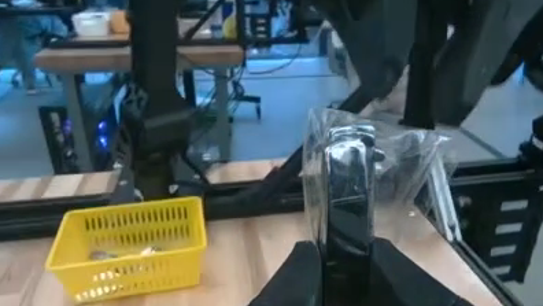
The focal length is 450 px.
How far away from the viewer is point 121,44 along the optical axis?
189.1 cm

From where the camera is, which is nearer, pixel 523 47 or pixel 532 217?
pixel 523 47

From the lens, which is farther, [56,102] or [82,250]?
[56,102]

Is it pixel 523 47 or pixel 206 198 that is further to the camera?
pixel 206 198

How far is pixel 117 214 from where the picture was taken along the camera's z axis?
534 millimetres

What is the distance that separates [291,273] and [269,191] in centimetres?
53.1

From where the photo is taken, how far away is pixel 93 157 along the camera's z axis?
200.5 cm

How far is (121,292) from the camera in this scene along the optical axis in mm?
463

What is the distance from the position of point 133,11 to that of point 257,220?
295mm

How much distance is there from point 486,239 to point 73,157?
2128 millimetres

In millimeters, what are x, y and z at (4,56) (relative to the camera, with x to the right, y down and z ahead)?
(-2234, -799, 3965)

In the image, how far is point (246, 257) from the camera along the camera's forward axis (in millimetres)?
529

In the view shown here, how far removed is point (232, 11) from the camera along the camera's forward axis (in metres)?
1.825

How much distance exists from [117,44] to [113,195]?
4.633ft

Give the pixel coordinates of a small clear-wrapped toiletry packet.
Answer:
[344, 187]

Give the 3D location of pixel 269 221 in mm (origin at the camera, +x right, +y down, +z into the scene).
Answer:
(-2, 93, 601)

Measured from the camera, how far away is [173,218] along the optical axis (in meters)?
0.548

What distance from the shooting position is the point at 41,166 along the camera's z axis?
2.759 meters
